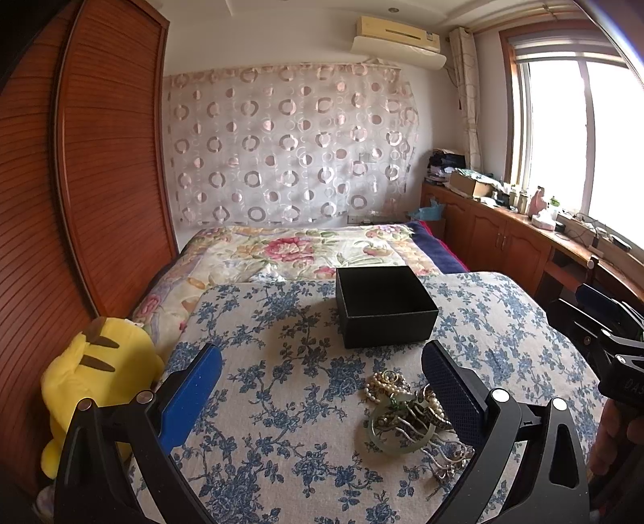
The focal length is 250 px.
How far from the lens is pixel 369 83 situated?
167.8cm

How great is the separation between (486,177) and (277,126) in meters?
1.767

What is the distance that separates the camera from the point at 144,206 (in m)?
0.911

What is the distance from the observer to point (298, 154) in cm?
194.6

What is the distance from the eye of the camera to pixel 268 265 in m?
1.083

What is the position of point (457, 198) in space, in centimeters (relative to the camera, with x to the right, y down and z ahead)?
(109.6, -61.7, 172.9)

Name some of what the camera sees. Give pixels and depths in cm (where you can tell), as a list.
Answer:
- pale green bangle (399, 431)
- wardrobe (81, 161)
- blue-flowered cloth (282, 403): 25.1 cm

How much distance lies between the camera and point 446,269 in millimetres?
1110

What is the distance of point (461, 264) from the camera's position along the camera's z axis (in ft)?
3.777

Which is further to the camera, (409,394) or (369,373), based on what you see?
(369,373)

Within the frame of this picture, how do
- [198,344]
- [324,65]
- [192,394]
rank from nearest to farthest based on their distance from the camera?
1. [192,394]
2. [198,344]
3. [324,65]

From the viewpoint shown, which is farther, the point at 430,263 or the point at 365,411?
the point at 430,263

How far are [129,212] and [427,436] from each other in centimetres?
118.4

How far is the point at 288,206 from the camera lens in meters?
2.152

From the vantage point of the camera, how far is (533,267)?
1050 millimetres

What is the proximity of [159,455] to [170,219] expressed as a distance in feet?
4.773

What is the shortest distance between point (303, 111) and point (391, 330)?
6.765 feet

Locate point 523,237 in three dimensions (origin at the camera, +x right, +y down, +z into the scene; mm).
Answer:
(1214, -223, 1112)
